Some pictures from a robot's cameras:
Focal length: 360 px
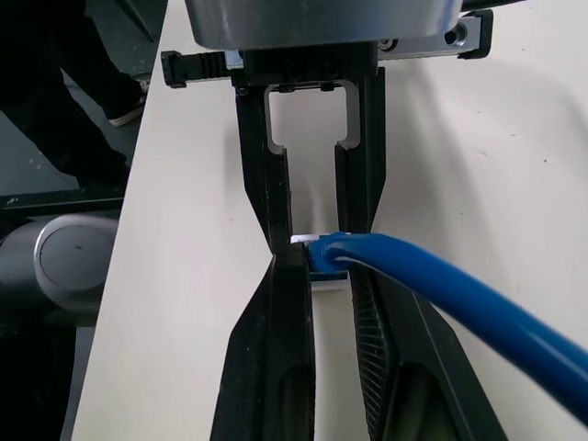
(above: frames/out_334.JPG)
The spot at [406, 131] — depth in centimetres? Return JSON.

{"answer_cm": 17.6}

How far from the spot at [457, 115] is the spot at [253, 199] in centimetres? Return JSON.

{"answer_cm": 11.6}

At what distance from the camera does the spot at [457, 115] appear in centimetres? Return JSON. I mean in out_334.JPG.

{"answer_cm": 17.5}

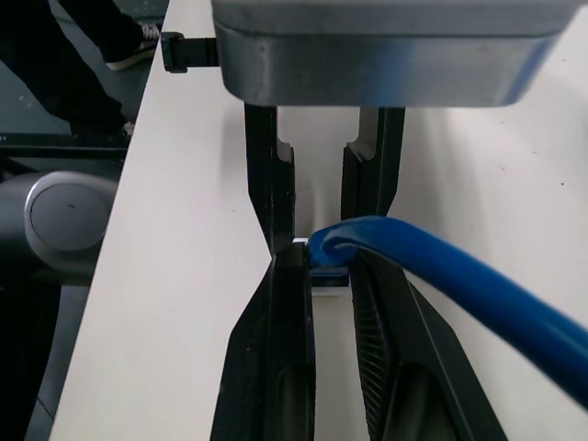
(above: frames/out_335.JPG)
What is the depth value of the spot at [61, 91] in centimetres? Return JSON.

{"answer_cm": 88.9}

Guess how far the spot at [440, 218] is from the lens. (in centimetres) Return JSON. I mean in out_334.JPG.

{"answer_cm": 15.5}

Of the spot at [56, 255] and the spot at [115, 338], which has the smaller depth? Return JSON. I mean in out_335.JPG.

{"answer": "spot at [115, 338]"}

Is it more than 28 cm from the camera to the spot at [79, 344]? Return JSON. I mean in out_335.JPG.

{"answer": false}

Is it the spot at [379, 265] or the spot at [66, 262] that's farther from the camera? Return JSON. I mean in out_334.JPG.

{"answer": "spot at [66, 262]"}

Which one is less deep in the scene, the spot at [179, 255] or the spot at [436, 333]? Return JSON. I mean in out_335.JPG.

{"answer": "spot at [436, 333]"}

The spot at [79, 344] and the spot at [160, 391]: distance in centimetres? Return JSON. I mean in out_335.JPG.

{"answer_cm": 4.1}

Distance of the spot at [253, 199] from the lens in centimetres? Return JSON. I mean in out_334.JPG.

{"answer_cm": 12.4}

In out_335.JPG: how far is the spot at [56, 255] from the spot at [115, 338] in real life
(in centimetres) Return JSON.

{"answer_cm": 18.6}

